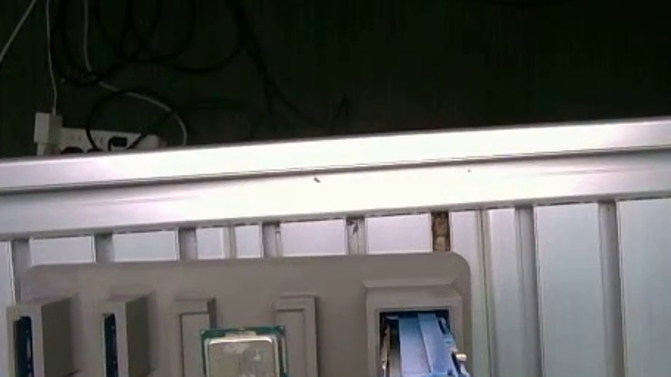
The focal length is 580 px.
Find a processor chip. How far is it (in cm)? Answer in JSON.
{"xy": [245, 368], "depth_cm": 25.7}
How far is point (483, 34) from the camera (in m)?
1.09
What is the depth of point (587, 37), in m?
1.10
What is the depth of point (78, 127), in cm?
109.4
